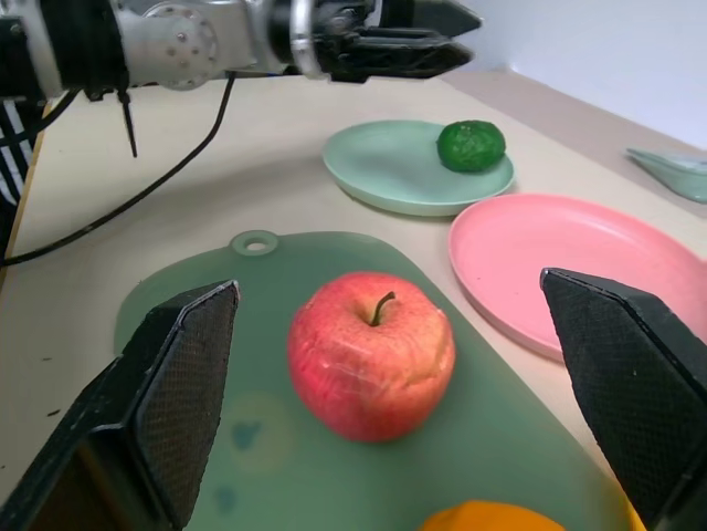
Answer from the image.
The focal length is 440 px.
Is the spot at 75,299 or is the spot at 614,166 the farther one from the camera? Reply in plain English.
Of the pair the spot at 75,299 and the spot at 614,166, the one farther out is the spot at 614,166.
At what distance from the camera does the spot at 486,516 appear? In cm, please. No need to be exact. Reply in plain English.
The spot at 486,516 appears at a camera distance of 15 cm.
Estimate depth: the spot at 433,226. In cm, please. No need to be exact. Reply in plain English.
From the lens, the spot at 433,226 is about 38 cm away.
